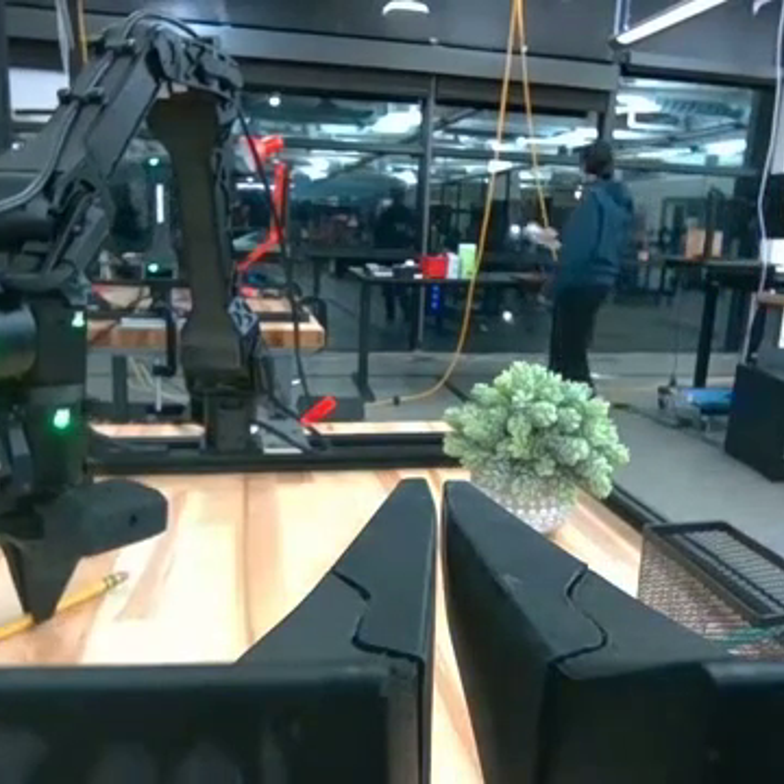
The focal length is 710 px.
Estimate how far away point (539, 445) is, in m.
0.563
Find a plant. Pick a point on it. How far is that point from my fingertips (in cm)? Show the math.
Where the fingertips would meet: at (455, 507), depth ≈ 10.9 cm
Plant: at (530, 436), depth ≈ 56.4 cm
Ahead = object depth - fingertip depth = 56.4 - 10.9 = 45.5 cm
Right of the fingertips ≈ 10.4 cm
Down from the fingertips ≈ 2.2 cm
Total distance = √(ahead² + right² + down²) = √(45.5² + 10.4² + 2.2²) = 46.7 cm
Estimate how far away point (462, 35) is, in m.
4.677
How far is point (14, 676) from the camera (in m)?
0.035
